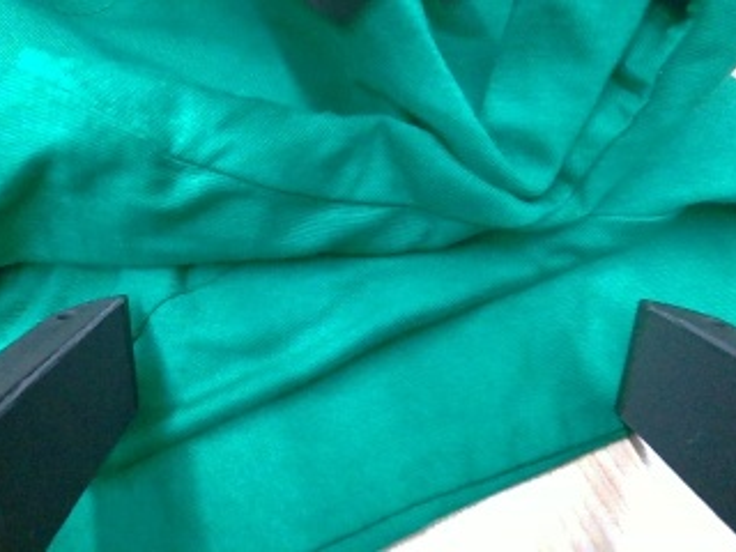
Work out how far the green cloth located at (323,256) is from the camera's viewpoint. Tell me briefly. Around 9 centimeters.
Tell me the distance from the viewpoint to the point at (474,88). Tell me briefly. 9 centimeters, roughly.
camera to the point at (380,364) distance pls
Tell me briefly. Approximately 9 centimeters.
What's the spatial distance between the green cloth located at (323,256) and the point at (474,392)? Answer in a sentence. My estimate is 3 centimeters.
Range to the point at (594,258)? Tell me briefly. Around 10 centimeters.
Distance between the point at (599,242) and the point at (380,364) please
Tell me briefly. Just about 5 centimeters.
